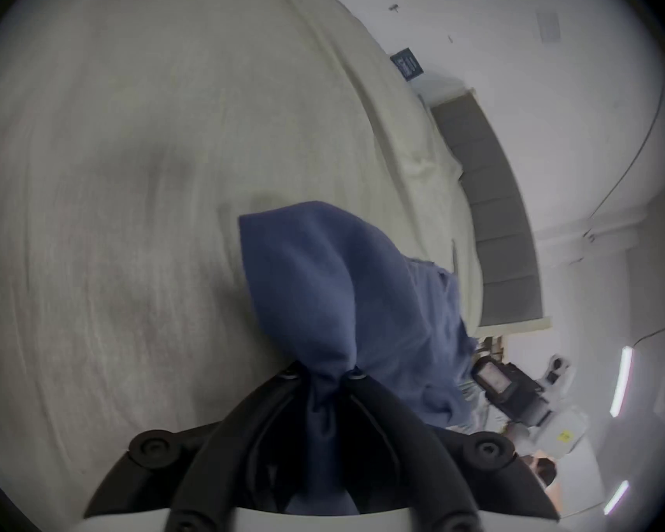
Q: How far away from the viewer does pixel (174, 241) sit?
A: 2.4 inches.
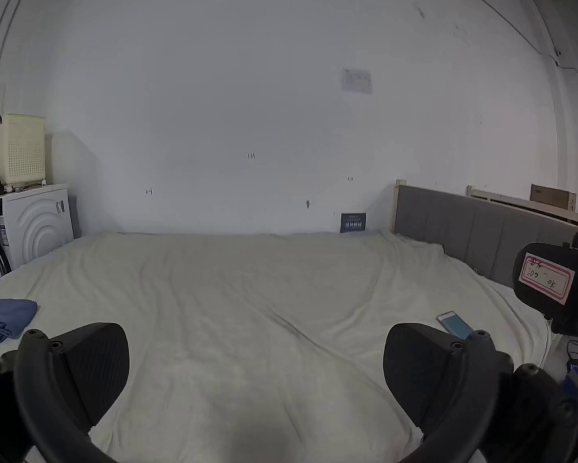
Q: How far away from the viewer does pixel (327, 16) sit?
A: 41.7 inches.
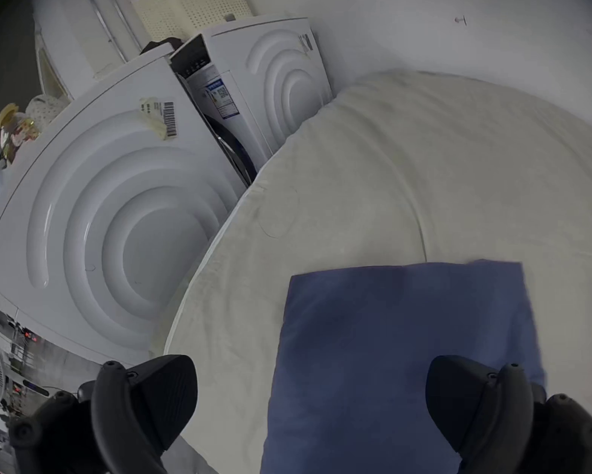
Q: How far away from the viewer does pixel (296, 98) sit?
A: 25.2 inches.
